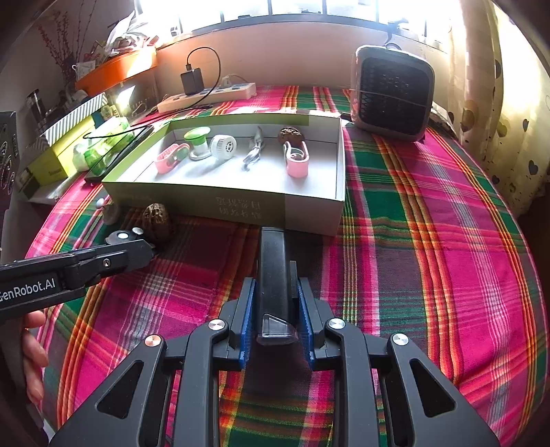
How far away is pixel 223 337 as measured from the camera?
7.4 cm

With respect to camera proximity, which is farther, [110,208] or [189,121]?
[189,121]

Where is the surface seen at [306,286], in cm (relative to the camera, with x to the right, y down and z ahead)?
(1.7, 2.9, 10.4)

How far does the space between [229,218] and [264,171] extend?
0.233ft

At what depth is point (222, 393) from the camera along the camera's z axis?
89 mm

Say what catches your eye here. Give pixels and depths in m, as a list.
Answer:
- walnut (157,218): 0.140 m
- long black stapler-like bar (273,275): 0.108 m
- small heater (392,92): 0.196 m

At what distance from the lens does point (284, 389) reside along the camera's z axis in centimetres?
9.0

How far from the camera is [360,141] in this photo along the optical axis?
0.242 metres

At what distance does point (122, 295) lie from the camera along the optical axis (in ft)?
0.424

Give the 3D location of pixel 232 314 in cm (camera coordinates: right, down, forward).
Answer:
(-1.8, 3.7, 8.6)

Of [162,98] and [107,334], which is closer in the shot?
[107,334]

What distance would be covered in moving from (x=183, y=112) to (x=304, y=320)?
1.591 feet

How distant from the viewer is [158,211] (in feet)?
0.468

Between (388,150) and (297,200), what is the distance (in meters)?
0.183

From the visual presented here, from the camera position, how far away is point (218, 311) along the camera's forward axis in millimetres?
122

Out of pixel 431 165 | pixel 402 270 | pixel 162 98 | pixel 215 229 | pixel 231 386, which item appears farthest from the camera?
pixel 162 98

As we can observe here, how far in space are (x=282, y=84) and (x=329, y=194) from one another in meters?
0.476

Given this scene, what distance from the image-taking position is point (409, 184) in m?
0.184
